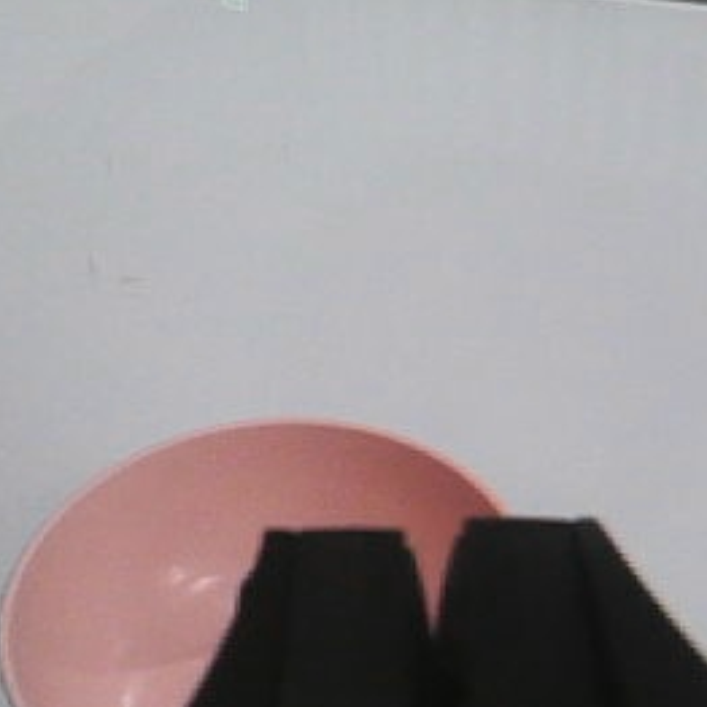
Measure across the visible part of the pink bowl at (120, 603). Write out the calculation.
Physical span ≈ 13.0 cm
Edge pixels: (12, 699), (420, 447)
Apparent span = √((420 - 12)² + (699 - 447)²) = 480 px
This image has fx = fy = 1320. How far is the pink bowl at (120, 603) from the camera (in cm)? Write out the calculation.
Depth = focal length × physical span / apparent span = 1320 × 13.0 / 480 = 35.8 cm
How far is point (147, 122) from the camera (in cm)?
68.2
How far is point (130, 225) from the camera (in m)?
0.60
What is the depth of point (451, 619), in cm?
10.5
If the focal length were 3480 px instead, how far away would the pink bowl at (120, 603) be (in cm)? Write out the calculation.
Depth = focal length × physical span / apparent span = 3480 × 13.0 / 480 = 94.2 cm
